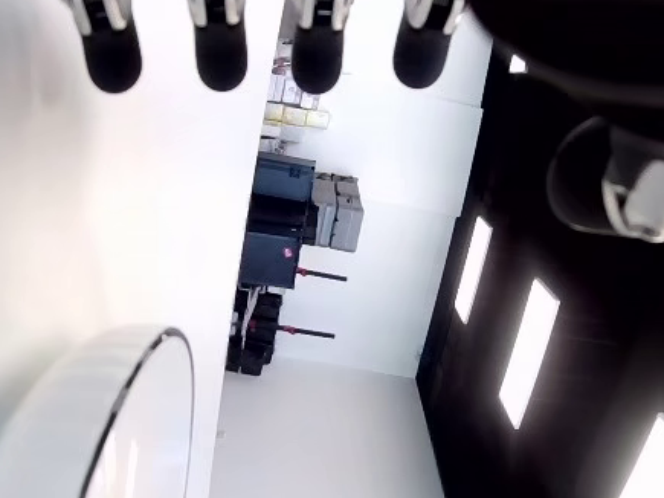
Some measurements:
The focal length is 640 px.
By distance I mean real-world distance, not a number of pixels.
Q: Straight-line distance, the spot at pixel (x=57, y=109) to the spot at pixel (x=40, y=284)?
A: 0.04m
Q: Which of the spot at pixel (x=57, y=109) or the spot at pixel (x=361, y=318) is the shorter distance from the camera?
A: The spot at pixel (x=57, y=109)
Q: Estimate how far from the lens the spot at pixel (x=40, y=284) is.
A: 0.15m
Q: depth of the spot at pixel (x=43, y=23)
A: 0.12m
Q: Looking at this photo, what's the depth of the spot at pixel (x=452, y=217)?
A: 4.26m
